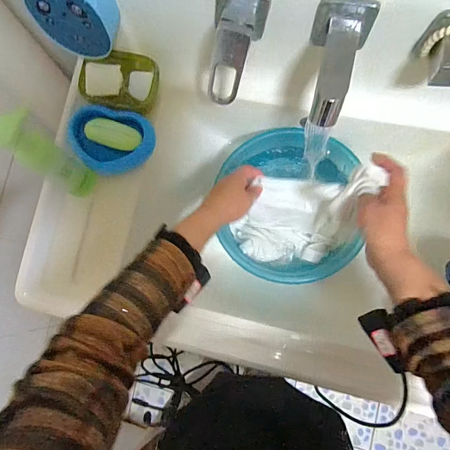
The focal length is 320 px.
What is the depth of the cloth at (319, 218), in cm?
49.3
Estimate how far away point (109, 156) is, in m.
0.477
